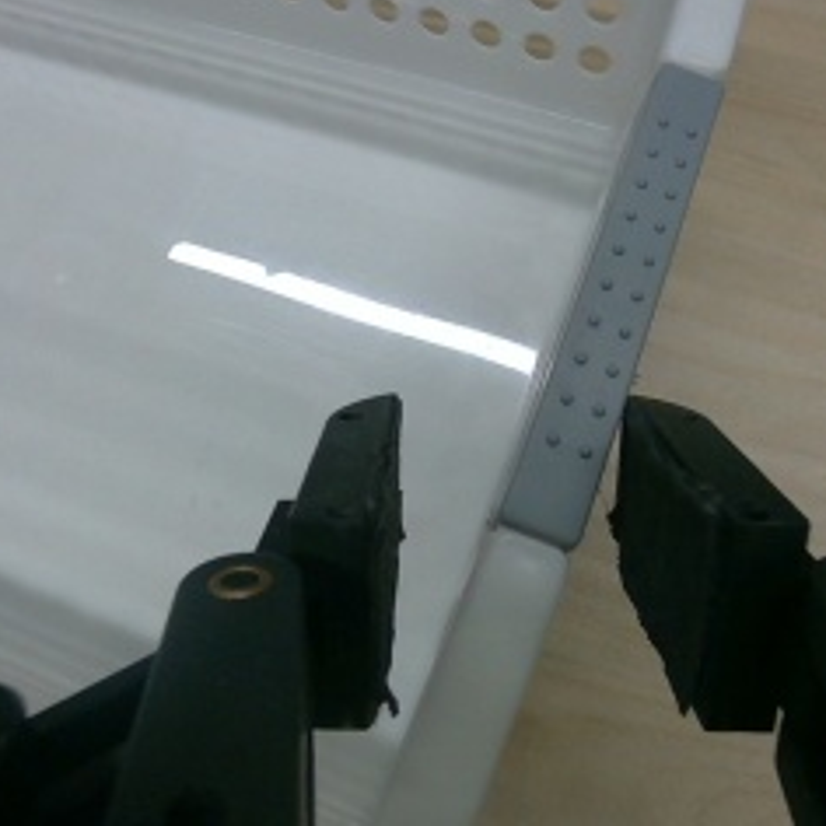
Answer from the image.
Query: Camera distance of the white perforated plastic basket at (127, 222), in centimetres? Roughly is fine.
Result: 21 centimetres
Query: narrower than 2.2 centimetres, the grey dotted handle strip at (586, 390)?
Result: Yes
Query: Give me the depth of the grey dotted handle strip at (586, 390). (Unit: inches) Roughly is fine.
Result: 4 inches
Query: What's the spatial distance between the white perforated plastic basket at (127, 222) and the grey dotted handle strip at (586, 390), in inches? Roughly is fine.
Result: 6 inches
